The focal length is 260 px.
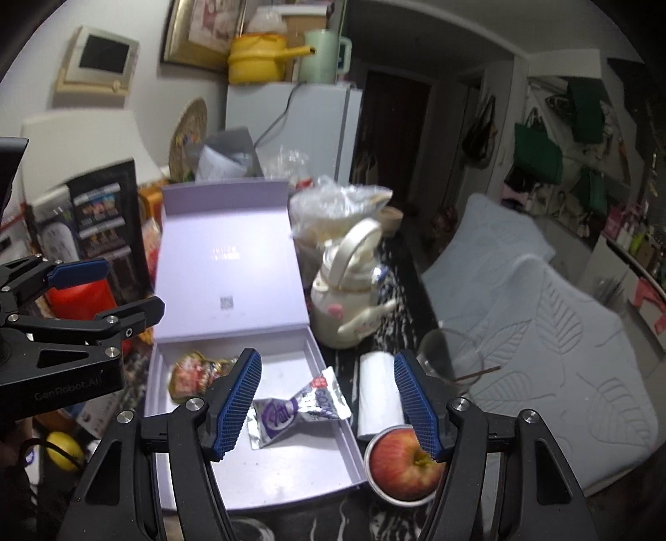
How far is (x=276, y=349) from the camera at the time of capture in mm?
361

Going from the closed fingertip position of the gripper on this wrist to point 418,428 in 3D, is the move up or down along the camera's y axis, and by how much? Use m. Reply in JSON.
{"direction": "down", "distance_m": 0.018}

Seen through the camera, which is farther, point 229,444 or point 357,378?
point 357,378

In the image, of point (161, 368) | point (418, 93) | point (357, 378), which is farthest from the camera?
point (418, 93)

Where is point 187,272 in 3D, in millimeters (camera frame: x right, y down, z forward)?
(-209, -17, 341)

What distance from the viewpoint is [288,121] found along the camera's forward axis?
2.606 ft

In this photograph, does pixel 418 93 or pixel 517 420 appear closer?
pixel 517 420

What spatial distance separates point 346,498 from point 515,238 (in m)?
0.741

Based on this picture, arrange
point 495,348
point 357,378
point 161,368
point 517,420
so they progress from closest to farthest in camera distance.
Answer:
point 517,420, point 161,368, point 357,378, point 495,348

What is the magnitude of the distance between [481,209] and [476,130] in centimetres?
146.7

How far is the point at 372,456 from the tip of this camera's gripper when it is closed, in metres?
0.164

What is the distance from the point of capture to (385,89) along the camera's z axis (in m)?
2.729

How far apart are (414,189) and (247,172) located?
353.7 cm

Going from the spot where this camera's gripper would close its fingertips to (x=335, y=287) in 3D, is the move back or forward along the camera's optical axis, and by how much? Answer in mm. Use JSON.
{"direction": "forward", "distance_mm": 202}

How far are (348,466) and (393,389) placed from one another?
0.119 m

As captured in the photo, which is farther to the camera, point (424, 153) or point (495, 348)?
point (424, 153)

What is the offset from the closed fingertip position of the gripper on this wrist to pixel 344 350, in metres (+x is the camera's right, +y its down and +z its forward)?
(0.026, 0.068, 0.267)

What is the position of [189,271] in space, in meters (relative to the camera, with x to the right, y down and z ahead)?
(-0.206, -0.019, 0.342)

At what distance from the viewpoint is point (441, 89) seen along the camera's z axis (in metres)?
2.478

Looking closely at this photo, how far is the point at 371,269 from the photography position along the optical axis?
1.067ft

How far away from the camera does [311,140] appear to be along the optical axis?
0.840 meters

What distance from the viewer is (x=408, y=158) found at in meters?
3.274

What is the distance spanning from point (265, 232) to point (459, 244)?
0.686 m

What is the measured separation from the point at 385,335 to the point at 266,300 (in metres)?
0.215

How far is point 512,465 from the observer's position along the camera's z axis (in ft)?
0.165

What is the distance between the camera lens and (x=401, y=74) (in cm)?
255.3

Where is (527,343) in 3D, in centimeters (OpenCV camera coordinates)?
(34.9, 10.5, 34.0)
